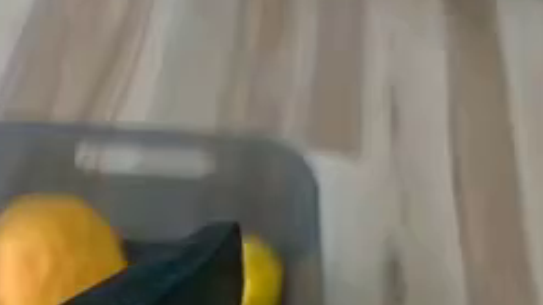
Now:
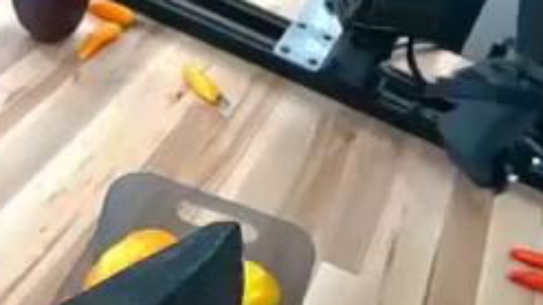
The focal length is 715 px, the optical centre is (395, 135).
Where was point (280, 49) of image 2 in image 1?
out of view
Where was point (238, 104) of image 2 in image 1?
out of view
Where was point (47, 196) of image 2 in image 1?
out of view
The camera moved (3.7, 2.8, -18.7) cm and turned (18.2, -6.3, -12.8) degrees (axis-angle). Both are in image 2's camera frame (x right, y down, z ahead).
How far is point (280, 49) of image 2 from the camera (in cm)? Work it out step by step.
Same point in image 1: out of view, so can't triangulate
Depth by eye ~ 72.6 cm
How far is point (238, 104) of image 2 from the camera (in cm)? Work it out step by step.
Same point in image 1: out of view, so can't triangulate
Depth by eye ~ 67.7 cm
